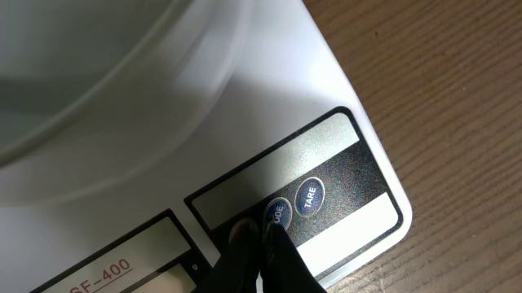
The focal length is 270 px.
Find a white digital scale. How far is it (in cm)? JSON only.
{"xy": [276, 155], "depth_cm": 9.5}
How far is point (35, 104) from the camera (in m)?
0.090
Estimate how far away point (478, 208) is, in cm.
12.4
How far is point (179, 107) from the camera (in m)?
0.090
